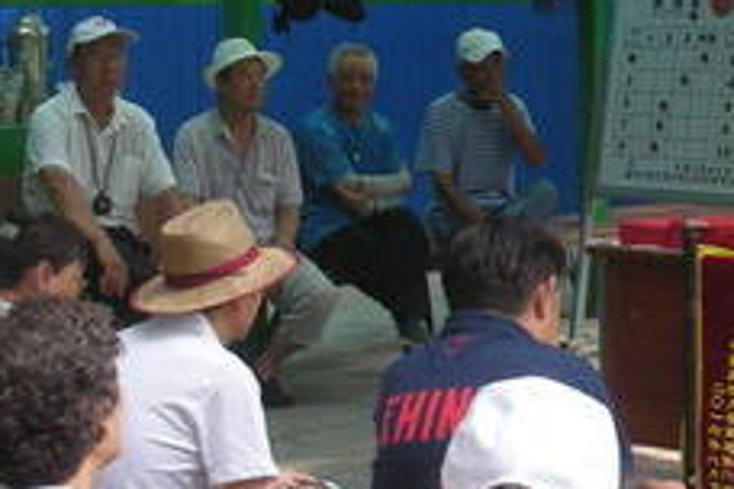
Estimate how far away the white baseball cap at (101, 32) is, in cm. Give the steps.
Endpoints: (67, 49), (135, 33)
True span ≈ 22.7 cm
Span in pixels = √((135 - 67)² + (49 - 33)²) = 70 px
Focal length ≈ 1950 px
Depth = focal length · true span / span in pixels = 1950 · 22.7 / 70 = 632.4 cm
